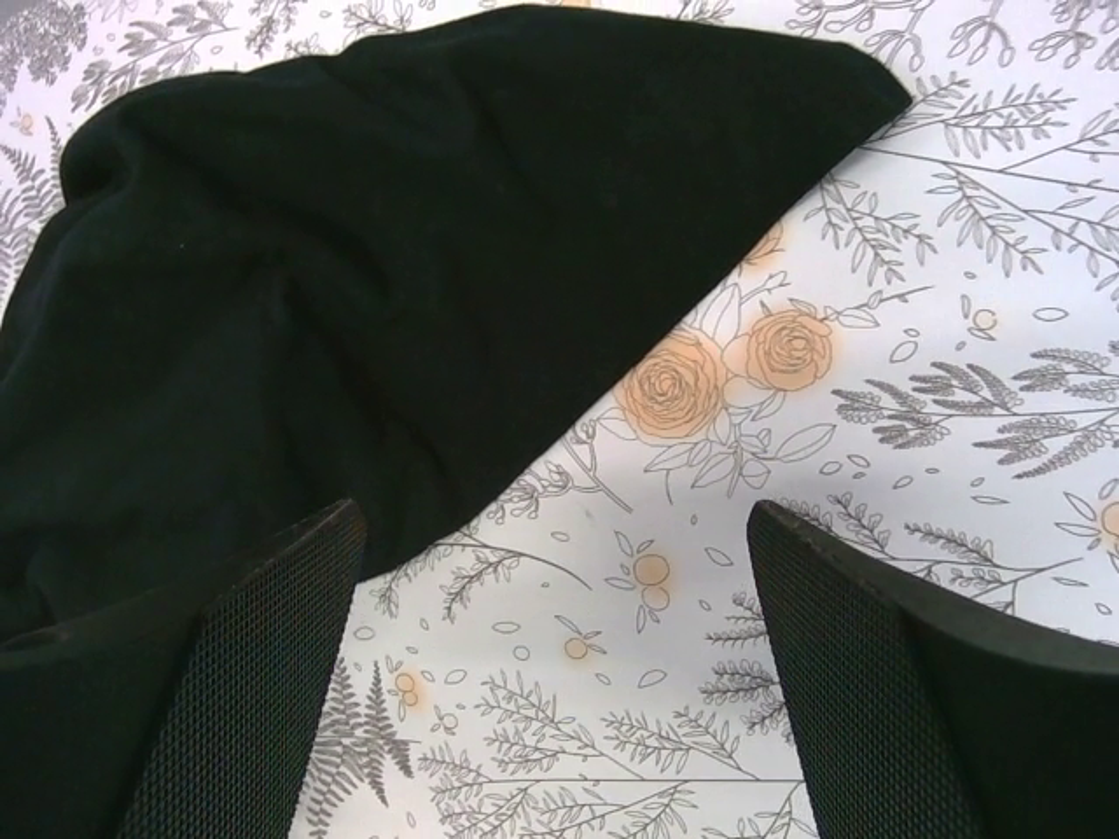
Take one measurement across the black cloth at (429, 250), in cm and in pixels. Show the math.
Real span: about 16.9 cm
Endpoints: (384, 37), (483, 506)
Span in pixels = sqrt((483 - 384)^2 + (506 - 37)^2) = 479 px
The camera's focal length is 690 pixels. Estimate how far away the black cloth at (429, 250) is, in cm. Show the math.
Depth = focal length * real span / span in pixels = 690 * 16.9 / 479 = 24.3 cm
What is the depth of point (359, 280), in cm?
24.7
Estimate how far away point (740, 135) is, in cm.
21.6
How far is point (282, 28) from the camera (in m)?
0.292
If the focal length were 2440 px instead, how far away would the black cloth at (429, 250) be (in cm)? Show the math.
Depth = focal length * real span / span in pixels = 2440 * 16.9 / 479 = 86.1 cm
